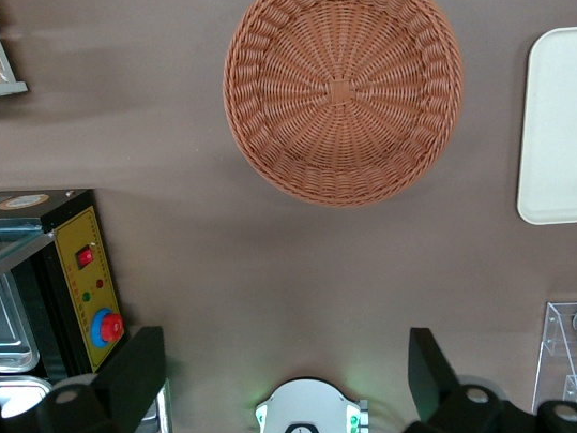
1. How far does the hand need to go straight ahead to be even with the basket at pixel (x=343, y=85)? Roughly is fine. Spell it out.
Four hundred seven millimetres
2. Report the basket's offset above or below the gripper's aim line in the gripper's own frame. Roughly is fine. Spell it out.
Up: one hundred thirty-eight millimetres
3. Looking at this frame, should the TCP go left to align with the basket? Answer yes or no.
No
